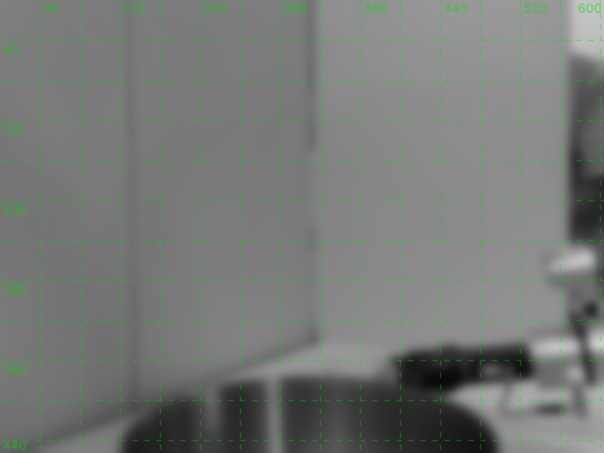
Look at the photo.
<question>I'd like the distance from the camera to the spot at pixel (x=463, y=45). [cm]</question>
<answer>84.8 cm</answer>
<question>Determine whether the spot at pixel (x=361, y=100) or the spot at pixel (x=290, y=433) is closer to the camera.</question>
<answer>the spot at pixel (x=290, y=433)</answer>
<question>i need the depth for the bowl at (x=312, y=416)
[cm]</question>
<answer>43.8 cm</answer>
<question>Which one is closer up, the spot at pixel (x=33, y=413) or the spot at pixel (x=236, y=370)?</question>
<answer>the spot at pixel (x=33, y=413)</answer>
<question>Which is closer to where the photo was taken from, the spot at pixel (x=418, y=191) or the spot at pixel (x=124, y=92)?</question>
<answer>the spot at pixel (x=124, y=92)</answer>
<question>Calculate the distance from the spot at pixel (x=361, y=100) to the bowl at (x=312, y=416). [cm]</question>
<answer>61.3 cm</answer>
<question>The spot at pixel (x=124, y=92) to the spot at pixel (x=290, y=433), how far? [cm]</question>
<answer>41.3 cm</answer>
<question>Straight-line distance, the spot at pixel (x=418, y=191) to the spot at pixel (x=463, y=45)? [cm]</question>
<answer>22.1 cm</answer>
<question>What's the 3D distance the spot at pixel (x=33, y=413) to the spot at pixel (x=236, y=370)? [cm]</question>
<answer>30.4 cm</answer>
